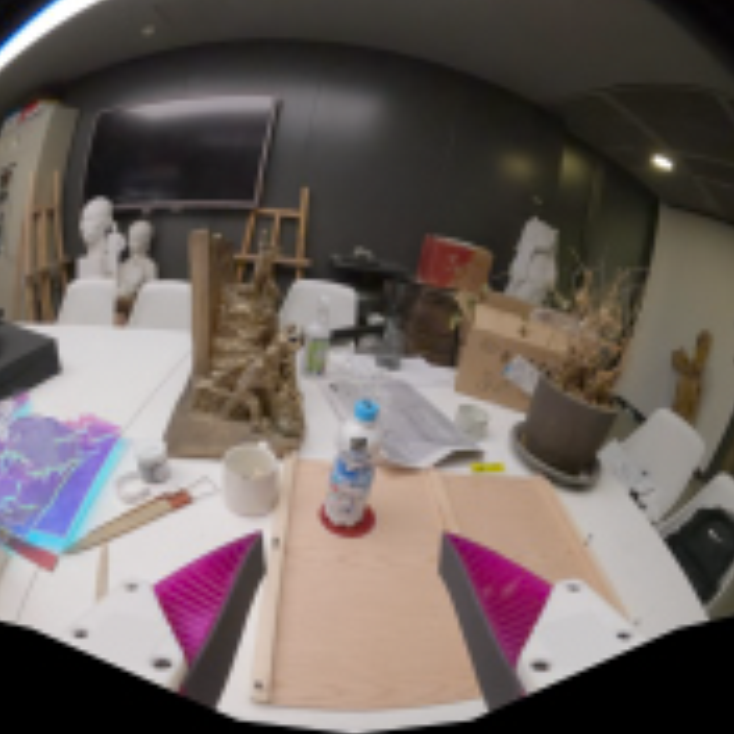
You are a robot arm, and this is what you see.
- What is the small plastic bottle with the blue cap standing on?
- A red round patch on the wooden board
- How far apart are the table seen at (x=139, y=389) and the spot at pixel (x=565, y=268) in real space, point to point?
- 3.43 meters
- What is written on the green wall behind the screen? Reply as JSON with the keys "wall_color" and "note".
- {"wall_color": "dark grey or black", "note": "The wall behind the screen is not green, and no writing can be seen on it."}
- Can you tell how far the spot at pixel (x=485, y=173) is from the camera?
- 2.41 meters
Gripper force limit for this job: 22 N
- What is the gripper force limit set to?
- 22 N
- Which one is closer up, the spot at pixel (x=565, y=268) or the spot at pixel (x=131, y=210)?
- The spot at pixel (x=131, y=210)
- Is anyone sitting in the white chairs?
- No, they are empty.
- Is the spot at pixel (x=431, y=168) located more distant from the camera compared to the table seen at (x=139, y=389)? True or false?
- True
